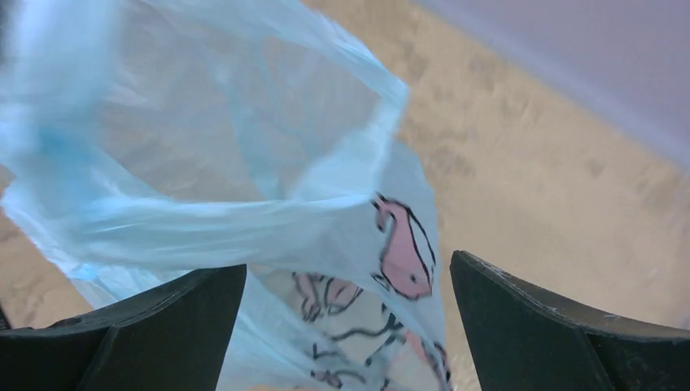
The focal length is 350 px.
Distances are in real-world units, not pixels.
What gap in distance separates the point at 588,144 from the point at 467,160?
0.16m

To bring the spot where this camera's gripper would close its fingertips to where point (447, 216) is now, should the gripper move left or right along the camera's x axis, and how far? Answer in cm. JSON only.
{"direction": "right", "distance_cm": 11.7}

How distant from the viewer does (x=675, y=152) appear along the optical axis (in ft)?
1.46

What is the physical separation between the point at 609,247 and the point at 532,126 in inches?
6.95

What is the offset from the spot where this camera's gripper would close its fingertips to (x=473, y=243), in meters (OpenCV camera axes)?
(0.144, 0.024, 0.264)

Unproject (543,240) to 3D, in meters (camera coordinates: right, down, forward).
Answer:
(0.223, 0.047, 0.409)

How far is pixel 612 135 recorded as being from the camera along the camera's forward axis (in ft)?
1.51

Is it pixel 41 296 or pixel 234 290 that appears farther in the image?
pixel 41 296

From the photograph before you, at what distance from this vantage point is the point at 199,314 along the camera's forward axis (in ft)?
0.34

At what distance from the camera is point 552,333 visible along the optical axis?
0.07 meters

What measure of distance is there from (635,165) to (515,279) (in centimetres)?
46.0

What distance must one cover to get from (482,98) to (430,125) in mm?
88

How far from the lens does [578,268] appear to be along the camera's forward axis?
39.4 cm

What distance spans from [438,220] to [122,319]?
1.251 feet

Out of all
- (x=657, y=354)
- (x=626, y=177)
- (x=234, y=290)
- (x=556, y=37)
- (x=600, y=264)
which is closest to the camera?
(x=657, y=354)

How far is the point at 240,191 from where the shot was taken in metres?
0.46

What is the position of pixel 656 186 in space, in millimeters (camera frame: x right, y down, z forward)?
(375, -18, 429)

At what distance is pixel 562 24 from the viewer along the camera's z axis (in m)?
0.46

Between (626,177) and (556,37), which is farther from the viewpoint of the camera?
(556,37)

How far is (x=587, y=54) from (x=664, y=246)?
254mm

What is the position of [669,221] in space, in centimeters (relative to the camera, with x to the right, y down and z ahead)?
(37.3, 2.5, 41.0)

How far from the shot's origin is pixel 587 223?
1.359 ft

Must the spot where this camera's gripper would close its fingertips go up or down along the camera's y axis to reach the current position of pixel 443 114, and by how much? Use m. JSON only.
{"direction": "up", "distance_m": 0.145}

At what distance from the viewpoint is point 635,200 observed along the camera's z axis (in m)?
0.42

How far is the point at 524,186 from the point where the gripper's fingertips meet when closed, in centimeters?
36.5

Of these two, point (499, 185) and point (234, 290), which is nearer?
point (234, 290)

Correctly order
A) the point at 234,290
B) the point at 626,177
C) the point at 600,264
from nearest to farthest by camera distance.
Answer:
the point at 234,290
the point at 600,264
the point at 626,177
